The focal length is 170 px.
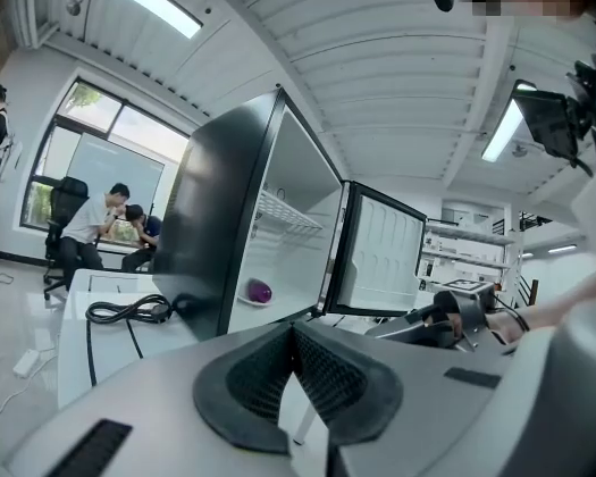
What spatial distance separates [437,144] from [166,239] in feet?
10.624

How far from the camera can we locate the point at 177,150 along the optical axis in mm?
2703

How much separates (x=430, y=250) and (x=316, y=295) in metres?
2.807

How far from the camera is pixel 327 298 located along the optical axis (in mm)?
555

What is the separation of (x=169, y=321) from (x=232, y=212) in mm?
269

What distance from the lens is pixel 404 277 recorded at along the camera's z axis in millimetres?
637

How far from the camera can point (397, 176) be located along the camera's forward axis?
3.228 m

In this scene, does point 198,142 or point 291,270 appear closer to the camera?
point 198,142

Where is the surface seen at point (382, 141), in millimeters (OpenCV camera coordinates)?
(1347, -1540, 2389)

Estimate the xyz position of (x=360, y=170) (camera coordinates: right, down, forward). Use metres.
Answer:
(1.353, -1.455, 3.471)

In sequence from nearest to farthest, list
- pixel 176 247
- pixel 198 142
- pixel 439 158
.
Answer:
pixel 176 247, pixel 198 142, pixel 439 158

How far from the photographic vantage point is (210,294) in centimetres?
24.3

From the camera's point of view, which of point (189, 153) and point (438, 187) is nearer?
point (189, 153)

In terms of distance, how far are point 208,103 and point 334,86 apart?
1969 millimetres

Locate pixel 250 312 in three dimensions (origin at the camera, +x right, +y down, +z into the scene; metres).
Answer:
(-0.100, 0.158, 0.337)

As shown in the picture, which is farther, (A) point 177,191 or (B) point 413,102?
(B) point 413,102

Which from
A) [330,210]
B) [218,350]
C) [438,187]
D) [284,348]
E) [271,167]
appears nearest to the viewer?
[218,350]

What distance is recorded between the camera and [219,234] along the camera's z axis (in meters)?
0.252

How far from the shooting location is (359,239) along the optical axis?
22.72 inches

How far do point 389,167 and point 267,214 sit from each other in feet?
11.034

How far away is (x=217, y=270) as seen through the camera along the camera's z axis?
9.57 inches

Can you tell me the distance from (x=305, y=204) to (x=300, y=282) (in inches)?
11.23

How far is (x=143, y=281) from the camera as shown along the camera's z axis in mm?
392
